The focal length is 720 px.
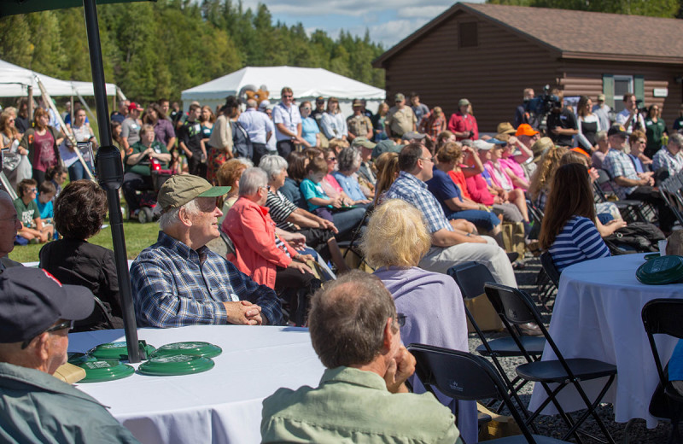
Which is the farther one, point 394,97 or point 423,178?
point 394,97

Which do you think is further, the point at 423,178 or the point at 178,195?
the point at 423,178

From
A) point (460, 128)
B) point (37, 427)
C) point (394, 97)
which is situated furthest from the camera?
point (394, 97)

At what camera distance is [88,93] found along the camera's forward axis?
17.2m

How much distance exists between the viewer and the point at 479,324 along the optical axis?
20.2ft

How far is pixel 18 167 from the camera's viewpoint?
11.1 metres

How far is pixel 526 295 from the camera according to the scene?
12.4 ft

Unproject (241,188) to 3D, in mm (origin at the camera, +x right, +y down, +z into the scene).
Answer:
(-798, -268, 5746)

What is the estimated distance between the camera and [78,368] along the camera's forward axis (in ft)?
8.06

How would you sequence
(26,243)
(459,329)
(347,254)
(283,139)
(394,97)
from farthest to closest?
(394,97), (283,139), (26,243), (347,254), (459,329)

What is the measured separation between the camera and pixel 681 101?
27094mm

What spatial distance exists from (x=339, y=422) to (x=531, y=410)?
2.63 meters

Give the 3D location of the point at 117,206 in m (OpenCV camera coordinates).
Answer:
(-0.84, -0.06, 2.72)

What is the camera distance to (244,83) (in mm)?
21859

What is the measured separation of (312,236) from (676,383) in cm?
458

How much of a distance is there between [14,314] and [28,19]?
3608cm

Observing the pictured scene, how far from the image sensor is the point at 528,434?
2641 mm

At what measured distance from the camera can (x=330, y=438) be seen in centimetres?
179

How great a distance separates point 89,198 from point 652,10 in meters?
54.7

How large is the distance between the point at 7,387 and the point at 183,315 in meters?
1.58

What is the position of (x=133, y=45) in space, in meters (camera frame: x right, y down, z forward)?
(-20.73, -17.58, 72.06)

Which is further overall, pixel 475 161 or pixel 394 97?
pixel 394 97

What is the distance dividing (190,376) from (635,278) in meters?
2.47
